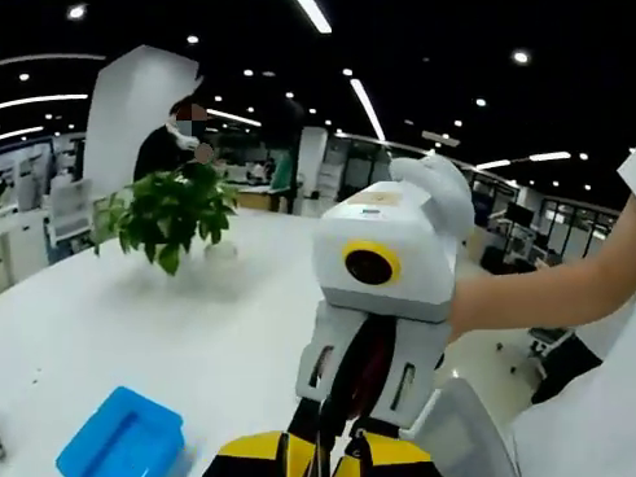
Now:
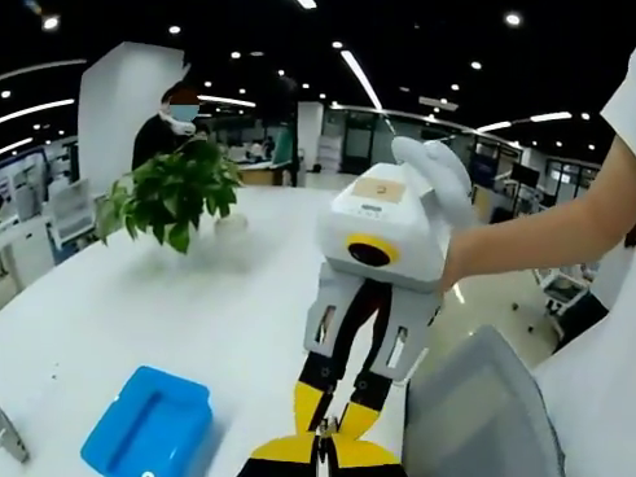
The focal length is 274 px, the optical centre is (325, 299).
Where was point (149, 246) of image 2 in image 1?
[140, 263]
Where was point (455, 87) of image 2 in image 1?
[458, 123]
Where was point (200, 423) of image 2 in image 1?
[171, 448]
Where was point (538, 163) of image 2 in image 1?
[533, 203]
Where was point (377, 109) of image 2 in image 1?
[380, 140]
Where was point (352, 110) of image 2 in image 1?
[356, 140]
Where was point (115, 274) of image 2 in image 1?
[104, 285]
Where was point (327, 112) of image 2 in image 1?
[330, 139]
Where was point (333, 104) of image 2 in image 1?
[337, 131]
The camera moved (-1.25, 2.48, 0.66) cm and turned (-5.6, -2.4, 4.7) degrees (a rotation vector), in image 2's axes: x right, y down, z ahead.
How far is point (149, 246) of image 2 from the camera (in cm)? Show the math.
Match in image 1: (140, 263)
Lens distortion: too large to triangulate
Estimated depth ~ 76.2 cm
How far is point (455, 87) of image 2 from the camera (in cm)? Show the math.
Match in image 1: (458, 123)
Lens distortion: too large to triangulate
Estimated depth ~ 319.7 cm
